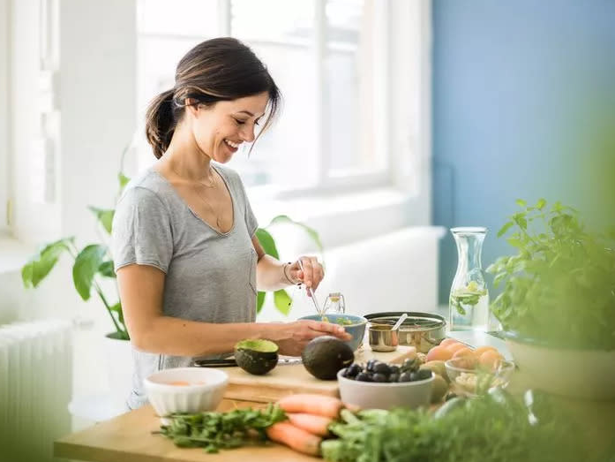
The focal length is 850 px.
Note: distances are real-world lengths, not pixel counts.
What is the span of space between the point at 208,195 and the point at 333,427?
0.82 metres

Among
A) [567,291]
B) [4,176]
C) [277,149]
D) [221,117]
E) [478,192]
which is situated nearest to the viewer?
[567,291]

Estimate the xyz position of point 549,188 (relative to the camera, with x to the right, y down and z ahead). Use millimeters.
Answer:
(233, -41, 821)

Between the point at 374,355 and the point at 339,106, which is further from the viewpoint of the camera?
the point at 339,106

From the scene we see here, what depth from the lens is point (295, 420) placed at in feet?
4.15

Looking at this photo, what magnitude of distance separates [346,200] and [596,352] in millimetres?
3413

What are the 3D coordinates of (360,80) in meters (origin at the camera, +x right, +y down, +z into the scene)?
(0.33, -0.93, 5.31)

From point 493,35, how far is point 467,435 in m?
4.69

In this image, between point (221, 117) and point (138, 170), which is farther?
point (138, 170)

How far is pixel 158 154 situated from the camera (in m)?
2.04

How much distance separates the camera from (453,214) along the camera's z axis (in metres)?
5.55

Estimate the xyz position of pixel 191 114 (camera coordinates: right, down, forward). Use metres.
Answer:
(-0.26, -0.26, 1.90)

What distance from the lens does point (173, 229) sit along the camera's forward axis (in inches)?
69.4

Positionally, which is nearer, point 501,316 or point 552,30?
point 501,316

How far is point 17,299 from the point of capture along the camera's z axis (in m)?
2.60

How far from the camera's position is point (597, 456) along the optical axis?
4.04 feet

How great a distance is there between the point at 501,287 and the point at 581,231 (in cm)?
378

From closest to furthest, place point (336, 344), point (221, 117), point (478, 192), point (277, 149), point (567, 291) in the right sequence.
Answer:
point (567, 291) < point (336, 344) < point (221, 117) < point (277, 149) < point (478, 192)

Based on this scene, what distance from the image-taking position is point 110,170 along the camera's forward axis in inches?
114

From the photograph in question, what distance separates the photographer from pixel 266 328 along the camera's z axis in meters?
1.65

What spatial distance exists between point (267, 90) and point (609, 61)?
1.40m

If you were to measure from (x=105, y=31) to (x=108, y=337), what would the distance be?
1066 millimetres

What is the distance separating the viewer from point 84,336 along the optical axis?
9.31 feet
